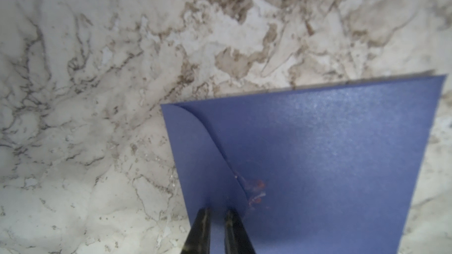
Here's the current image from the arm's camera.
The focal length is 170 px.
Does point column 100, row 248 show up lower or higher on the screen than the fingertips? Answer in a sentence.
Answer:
Point column 100, row 248 is lower in the picture.
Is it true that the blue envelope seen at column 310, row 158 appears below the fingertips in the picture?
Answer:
No.
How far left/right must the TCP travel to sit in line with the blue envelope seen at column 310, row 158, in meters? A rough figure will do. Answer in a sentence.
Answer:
The left/right gap between the gripper fingers and the blue envelope seen at column 310, row 158 measures 0.04 meters right.
